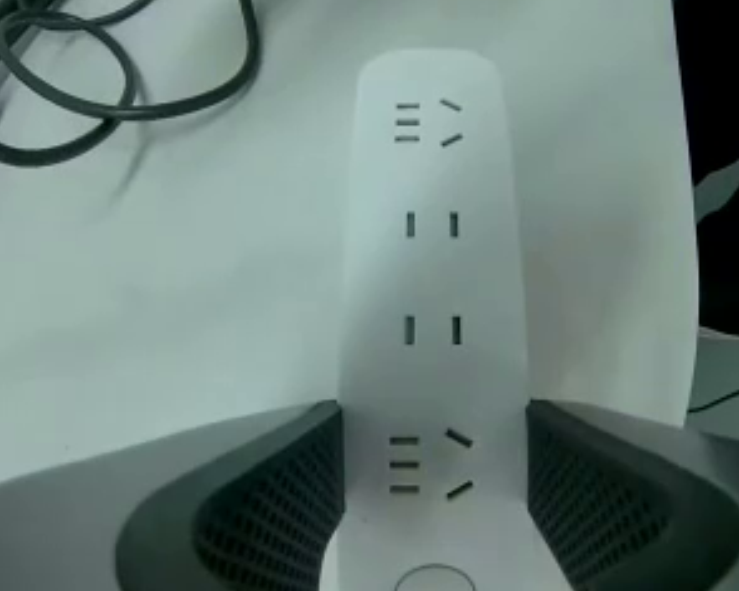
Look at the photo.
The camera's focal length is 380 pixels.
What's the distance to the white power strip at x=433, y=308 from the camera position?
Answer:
Roughly 10.4 cm.
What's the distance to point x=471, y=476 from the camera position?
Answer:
Roughly 10.1 cm.
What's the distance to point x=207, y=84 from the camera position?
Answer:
Roughly 16.4 cm.
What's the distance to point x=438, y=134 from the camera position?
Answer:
Roughly 10.6 cm.
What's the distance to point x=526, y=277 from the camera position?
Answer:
Roughly 13.1 cm.
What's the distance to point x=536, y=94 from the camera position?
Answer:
Roughly 14.1 cm.
